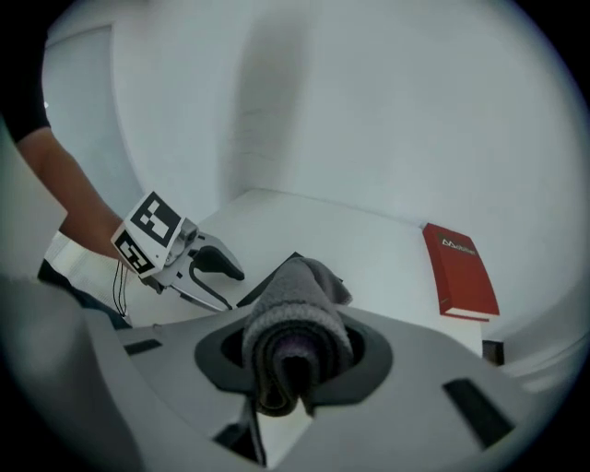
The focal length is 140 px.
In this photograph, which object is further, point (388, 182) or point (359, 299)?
point (388, 182)

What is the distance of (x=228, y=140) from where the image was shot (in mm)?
489

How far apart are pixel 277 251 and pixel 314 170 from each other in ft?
0.938

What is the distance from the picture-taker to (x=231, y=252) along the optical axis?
1.036 ft

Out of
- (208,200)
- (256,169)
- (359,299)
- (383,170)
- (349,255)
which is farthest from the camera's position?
(208,200)

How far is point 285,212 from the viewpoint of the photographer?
427mm

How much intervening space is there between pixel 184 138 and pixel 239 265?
0.902 meters

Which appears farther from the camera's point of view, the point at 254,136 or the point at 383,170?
the point at 254,136

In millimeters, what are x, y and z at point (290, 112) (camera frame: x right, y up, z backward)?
(-16, 359, -333)

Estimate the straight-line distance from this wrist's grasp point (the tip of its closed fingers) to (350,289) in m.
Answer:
0.173

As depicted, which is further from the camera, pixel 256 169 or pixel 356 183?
pixel 256 169

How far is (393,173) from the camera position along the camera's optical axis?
0.313 meters

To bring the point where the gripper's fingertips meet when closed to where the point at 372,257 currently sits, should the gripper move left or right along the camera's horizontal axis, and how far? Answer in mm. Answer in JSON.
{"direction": "right", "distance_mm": 176}

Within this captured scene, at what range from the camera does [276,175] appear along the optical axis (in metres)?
0.502

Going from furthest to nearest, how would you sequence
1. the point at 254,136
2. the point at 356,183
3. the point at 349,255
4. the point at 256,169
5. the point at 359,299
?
the point at 256,169 → the point at 254,136 → the point at 356,183 → the point at 349,255 → the point at 359,299

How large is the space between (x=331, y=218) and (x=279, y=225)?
0.486 feet

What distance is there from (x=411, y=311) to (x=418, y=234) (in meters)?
0.240

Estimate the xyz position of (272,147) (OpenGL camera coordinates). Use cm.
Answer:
(-8.2, 29.9, -43.6)

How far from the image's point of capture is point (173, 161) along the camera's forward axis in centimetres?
78.9

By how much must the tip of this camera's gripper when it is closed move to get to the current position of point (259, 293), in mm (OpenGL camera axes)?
(-56, -49, -118)

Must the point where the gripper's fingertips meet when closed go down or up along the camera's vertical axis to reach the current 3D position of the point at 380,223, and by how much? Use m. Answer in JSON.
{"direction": "up", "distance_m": 0.083}

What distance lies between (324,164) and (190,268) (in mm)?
420

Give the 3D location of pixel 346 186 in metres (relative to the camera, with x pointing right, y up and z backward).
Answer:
(0.155, 0.147, -0.405)

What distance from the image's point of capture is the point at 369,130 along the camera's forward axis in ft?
0.918

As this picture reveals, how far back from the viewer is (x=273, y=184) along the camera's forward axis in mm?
533

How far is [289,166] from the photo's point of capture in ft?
1.488

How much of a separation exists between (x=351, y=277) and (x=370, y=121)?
37.2cm
